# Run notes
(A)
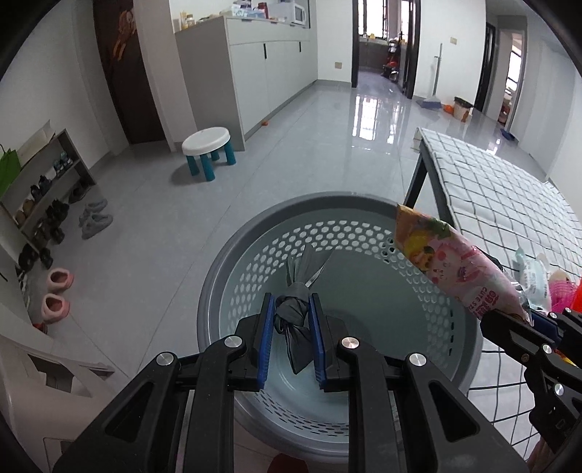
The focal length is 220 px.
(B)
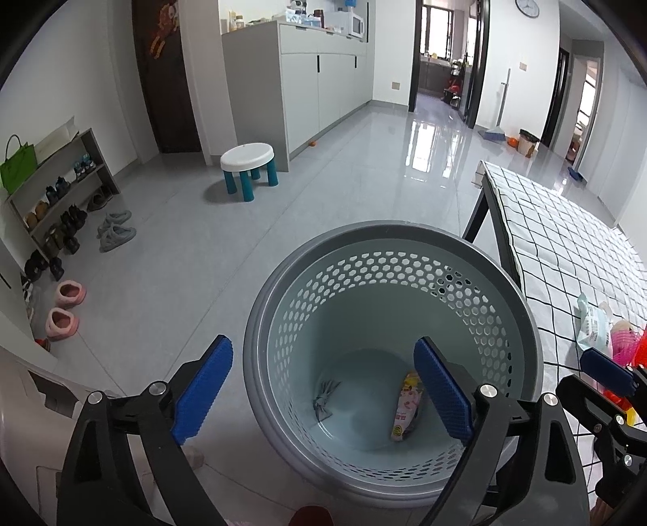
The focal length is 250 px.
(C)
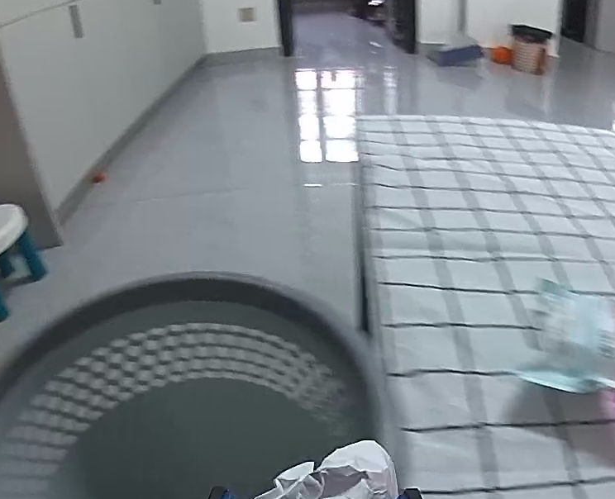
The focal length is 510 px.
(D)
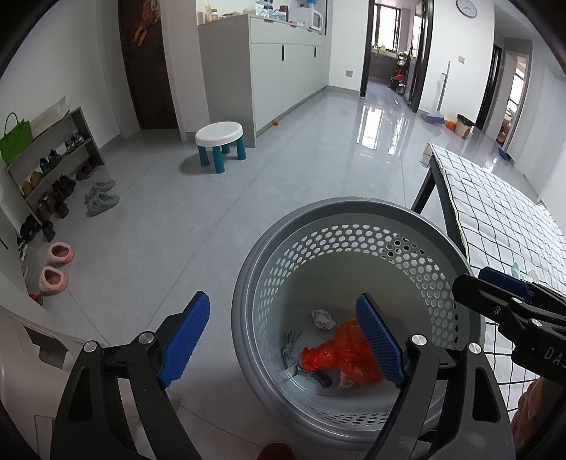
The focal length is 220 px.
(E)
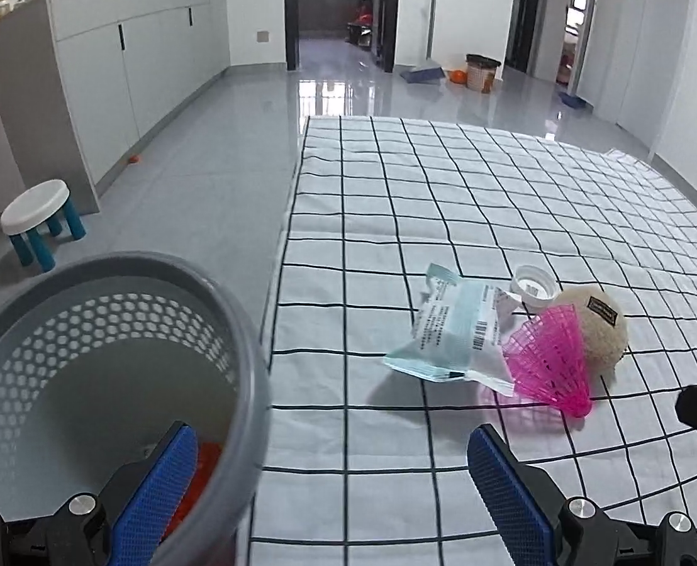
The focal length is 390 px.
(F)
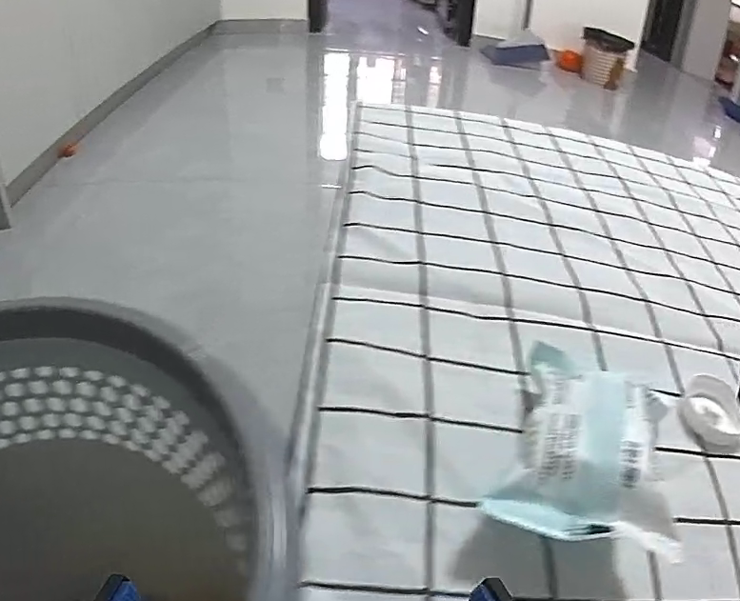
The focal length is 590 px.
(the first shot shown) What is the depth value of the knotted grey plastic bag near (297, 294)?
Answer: It's 11.5 cm away.
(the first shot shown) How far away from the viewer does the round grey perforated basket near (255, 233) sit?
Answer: Estimated at 22.5 cm.
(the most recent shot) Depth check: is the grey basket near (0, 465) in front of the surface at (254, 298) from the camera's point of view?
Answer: yes
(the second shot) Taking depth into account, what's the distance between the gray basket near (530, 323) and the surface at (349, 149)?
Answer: Looks like 157.2 cm.
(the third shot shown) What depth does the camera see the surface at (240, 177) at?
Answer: It's about 158.7 cm away.
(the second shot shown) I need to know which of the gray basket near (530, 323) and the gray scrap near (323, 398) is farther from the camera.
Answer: The gray scrap is further.
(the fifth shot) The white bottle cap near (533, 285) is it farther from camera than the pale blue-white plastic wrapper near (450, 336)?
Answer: yes
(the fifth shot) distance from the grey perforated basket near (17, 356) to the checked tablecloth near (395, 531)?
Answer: Looks like 32.6 cm.
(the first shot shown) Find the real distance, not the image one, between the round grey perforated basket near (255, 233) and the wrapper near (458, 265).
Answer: Approximately 18.3 cm.
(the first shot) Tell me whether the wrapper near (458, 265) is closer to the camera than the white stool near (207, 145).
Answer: yes
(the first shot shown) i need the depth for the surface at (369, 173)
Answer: About 108.1 cm.
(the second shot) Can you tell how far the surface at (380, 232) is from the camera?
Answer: It's roughly 25.7 cm from the lens.
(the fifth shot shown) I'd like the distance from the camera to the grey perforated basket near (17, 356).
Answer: The depth is 23.7 cm.
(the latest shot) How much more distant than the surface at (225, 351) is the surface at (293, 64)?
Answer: About 139.5 cm further away.
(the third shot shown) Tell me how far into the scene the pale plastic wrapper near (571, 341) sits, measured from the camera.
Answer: 25.0 cm or so.
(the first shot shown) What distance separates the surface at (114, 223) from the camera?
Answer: I'd say 93.4 cm.
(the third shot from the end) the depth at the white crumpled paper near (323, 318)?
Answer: Around 38.9 cm.
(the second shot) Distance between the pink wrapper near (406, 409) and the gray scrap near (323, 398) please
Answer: They're about 13.6 cm apart.
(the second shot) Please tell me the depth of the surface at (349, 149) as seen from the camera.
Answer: Somewhere near 149.2 cm.
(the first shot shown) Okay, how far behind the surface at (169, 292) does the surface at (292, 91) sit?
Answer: by 103.0 cm
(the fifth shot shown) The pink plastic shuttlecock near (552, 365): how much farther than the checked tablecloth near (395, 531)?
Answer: I'd say 3.6 cm.
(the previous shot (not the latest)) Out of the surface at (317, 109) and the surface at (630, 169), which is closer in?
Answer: The closer one is the surface at (630, 169).
